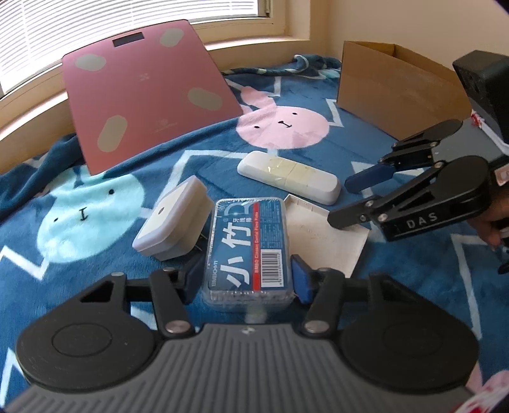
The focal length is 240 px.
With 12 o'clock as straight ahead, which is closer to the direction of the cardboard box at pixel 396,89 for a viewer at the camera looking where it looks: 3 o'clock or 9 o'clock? 3 o'clock.
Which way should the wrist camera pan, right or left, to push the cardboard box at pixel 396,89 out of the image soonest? Left.
